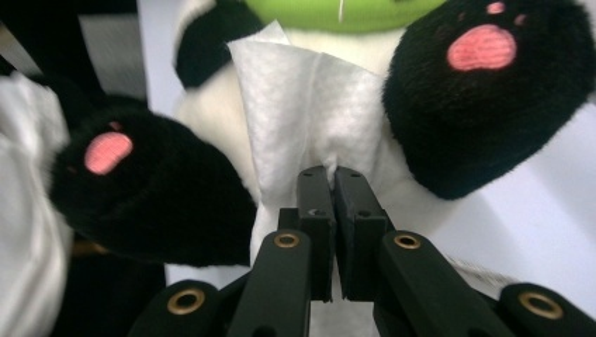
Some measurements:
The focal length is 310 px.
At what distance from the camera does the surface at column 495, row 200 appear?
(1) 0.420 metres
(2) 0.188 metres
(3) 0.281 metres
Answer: (2)
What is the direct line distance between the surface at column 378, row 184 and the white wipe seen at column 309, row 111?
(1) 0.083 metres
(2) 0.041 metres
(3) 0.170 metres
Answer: (2)
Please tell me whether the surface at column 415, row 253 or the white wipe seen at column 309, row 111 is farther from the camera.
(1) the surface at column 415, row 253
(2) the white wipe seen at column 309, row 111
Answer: (2)
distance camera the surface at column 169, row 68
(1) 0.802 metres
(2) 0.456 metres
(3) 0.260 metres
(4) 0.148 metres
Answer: (3)
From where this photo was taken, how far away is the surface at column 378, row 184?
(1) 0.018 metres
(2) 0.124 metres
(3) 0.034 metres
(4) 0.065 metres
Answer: (2)
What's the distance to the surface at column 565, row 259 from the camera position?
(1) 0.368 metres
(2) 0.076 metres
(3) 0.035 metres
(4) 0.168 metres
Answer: (4)
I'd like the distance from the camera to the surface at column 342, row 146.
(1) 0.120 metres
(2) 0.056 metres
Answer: (1)
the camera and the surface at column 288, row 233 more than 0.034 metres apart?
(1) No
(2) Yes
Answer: (2)
